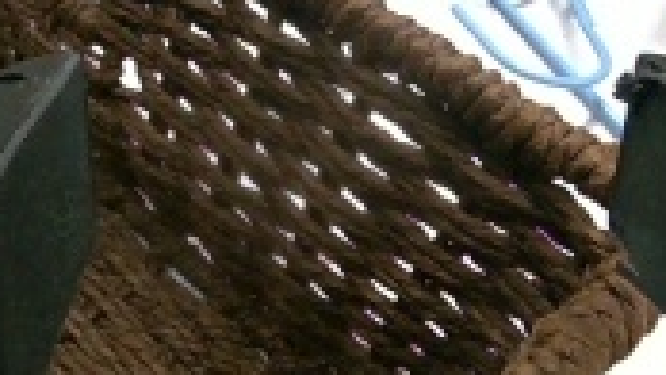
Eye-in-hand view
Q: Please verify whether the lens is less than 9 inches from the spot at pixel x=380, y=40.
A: Yes.
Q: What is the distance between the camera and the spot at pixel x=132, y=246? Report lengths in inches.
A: 9.7 inches.
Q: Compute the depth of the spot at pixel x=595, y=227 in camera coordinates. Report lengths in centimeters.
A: 13.6 centimeters.
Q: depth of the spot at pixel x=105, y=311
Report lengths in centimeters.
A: 23.2 centimeters.
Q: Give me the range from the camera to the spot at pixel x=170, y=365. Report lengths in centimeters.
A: 22.4 centimeters.
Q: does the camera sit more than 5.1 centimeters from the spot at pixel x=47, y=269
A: Yes.
